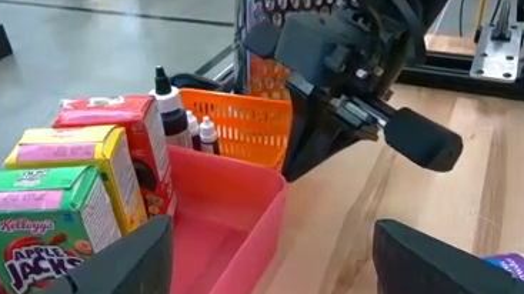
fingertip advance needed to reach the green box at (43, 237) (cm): 14.7
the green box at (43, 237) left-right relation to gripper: left
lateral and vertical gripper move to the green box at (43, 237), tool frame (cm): left by 12.4, then down by 8.6
